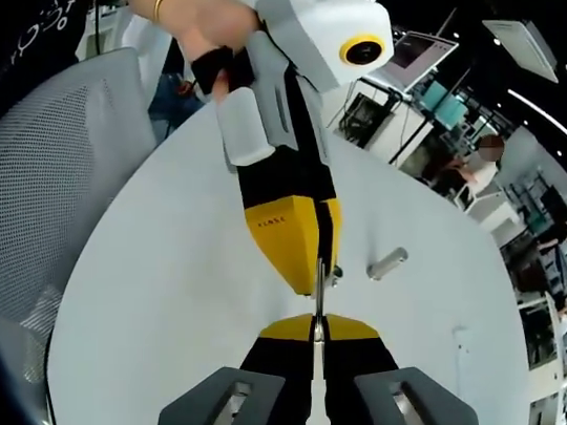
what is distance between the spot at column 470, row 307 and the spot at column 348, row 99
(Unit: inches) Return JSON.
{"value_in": 69.8}
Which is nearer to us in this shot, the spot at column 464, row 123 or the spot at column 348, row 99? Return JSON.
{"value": "spot at column 348, row 99"}
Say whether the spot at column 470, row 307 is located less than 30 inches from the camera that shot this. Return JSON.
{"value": true}
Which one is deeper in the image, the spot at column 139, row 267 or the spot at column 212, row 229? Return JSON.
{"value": "spot at column 212, row 229"}
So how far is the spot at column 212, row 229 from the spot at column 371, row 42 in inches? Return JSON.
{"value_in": 9.5}
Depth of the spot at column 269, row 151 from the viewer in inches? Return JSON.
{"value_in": 3.4}
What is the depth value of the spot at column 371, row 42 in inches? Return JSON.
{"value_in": 3.5}
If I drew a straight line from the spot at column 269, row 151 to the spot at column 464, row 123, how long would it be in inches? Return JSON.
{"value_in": 217.5}
